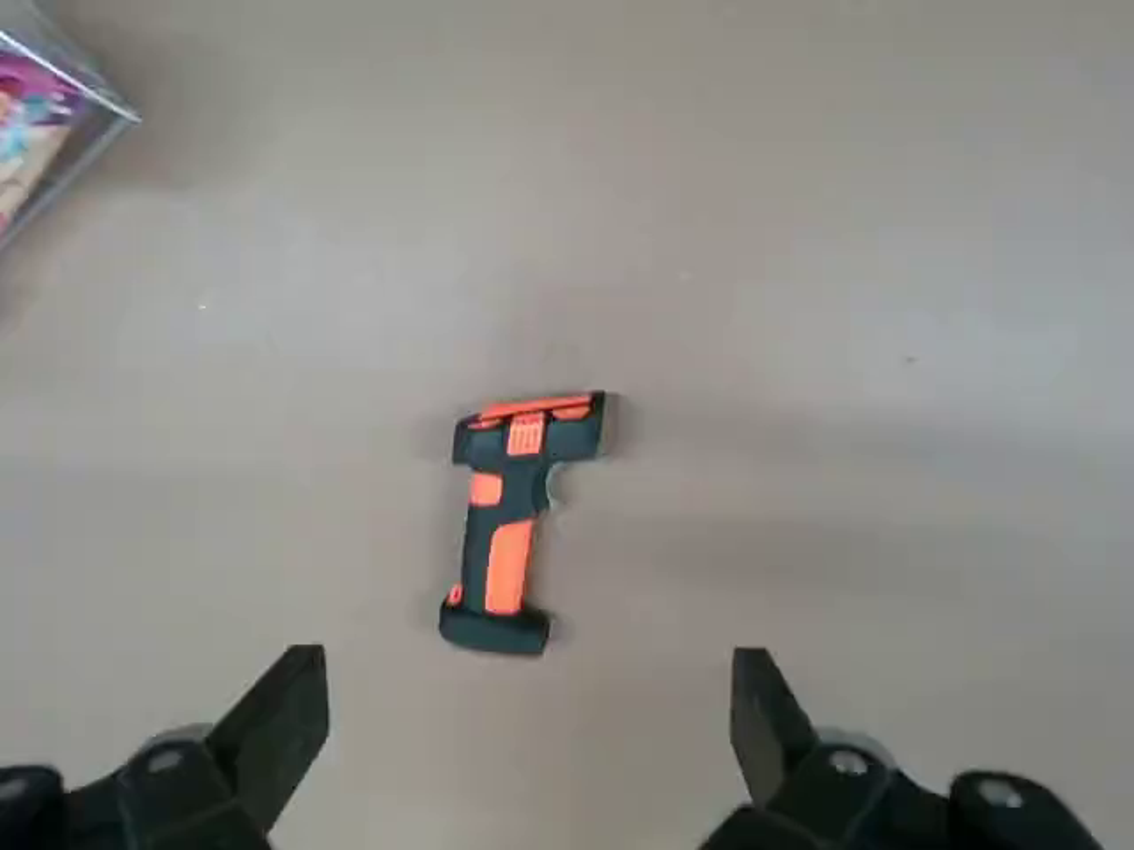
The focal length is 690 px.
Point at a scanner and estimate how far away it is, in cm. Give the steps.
Position in the image: (514, 519)
Endpoints: (482, 650), (537, 399)
Size in the image = √((537 − 482)² + (650 − 399)²) = 257 px
True size ≈ 18.1 cm
Depth = focal length × true size ÷ size in the image = 690 × 18.1 ÷ 257 = 48.6 cm
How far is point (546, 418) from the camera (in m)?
0.43
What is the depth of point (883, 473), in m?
0.50
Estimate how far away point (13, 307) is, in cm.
49.4
